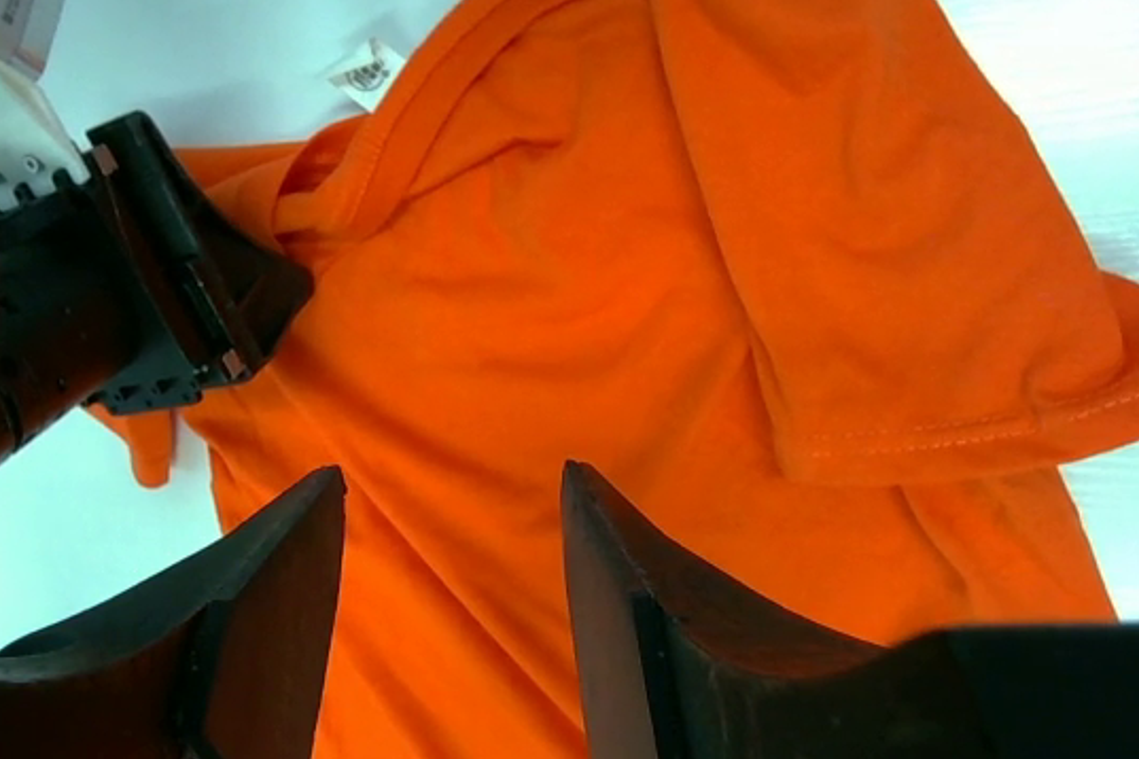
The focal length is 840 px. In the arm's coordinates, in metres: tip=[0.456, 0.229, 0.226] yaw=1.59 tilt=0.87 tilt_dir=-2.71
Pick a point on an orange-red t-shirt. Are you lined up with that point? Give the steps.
Orange-red t-shirt: at (696, 221)
Where the gripper would land, going straight down: (685, 378)
Gap right in the image ≈ 0.005 m
Gap up in the image ≈ 0.058 m
Image right, in the arm's axes = (cos(yaw), sin(yaw)) = (cos(1.59), sin(1.59)) = (-0.019, 1.000)
Image up, in the arm's axes = (-sin(yaw), cos(yaw)) = (-1.000, -0.019)
Move = gap right × image right + gap up × image up = 0.005 × (-0.019, 1.000) + 0.058 × (-1.000, -0.019) = (-0.058, 0.004) m
Target = tip + move = (0.456, 0.229) + (-0.058, 0.004) = (0.398, 0.233) m
Length of the move = √((-0.058)² + 0.004²) = 0.058 m
Lined up (within 0.02 m)? 0.058 ≥ 0.02, so no
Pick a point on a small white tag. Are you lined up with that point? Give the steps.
Small white tag: at (365, 73)
Where the gripper would land, going straight down: (685, 378)
Gap right in the image ≈ -0.124 m
Gap up in the image ≈ 0.122 m
Image right, in the arm's axes = (cos(yaw), sin(yaw)) = (cos(1.59), sin(1.59)) = (-0.019, 1.000)
Image up, in the arm's axes = (-sin(yaw), cos(yaw)) = (-1.000, -0.019)
Move = gap right × image right + gap up × image up = -0.124 × (-0.019, 1.000) + 0.122 × (-1.000, -0.019) = (-0.120, -0.126) m
Target = tip + move = (0.456, 0.229) + (-0.120, -0.126) = (0.336, 0.103) m
Length of the move = √((-0.120)² + (-0.126)²) = 0.174 m
Lined up (within 0.02 m)? 0.174 ≥ 0.02, so no
